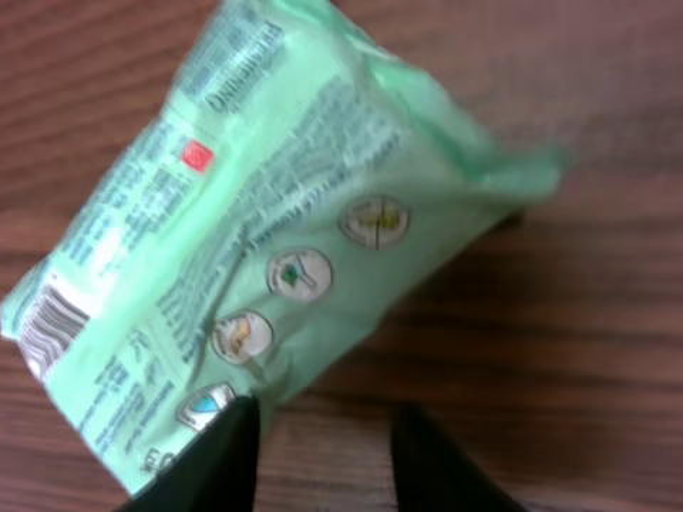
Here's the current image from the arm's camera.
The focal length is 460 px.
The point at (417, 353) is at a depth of 4 in.
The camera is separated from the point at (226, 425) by 3 in.
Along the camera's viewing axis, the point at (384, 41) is 4 in out.
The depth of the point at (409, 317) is 4 in.
